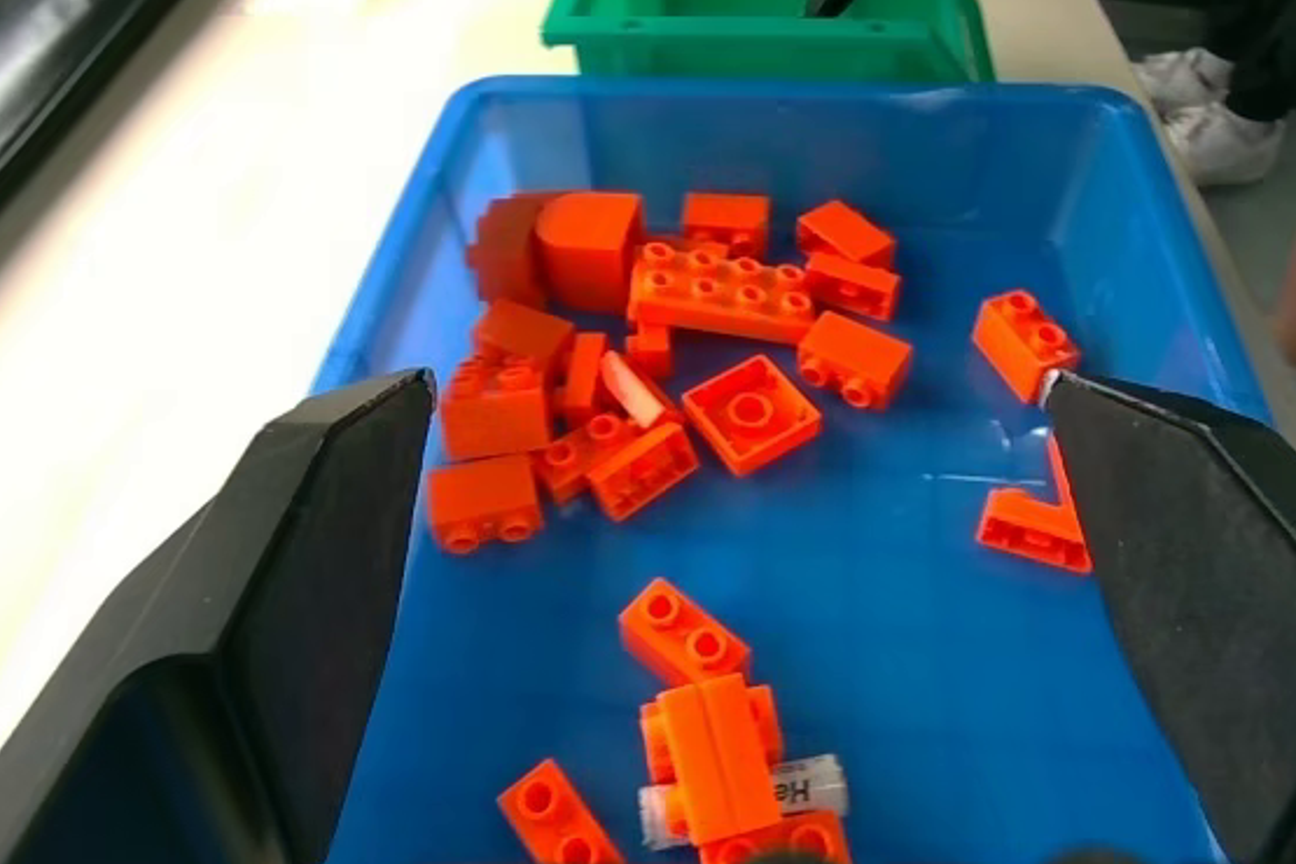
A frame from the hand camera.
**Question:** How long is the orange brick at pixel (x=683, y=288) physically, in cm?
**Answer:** approximately 5.7 centimeters

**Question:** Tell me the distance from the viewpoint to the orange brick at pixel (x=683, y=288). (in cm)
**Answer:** approximately 29.4 centimeters

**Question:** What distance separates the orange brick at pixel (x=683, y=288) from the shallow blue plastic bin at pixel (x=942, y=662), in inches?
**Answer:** approximately 5.2 inches

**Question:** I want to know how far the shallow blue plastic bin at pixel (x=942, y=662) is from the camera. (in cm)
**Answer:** approximately 23.2 centimeters

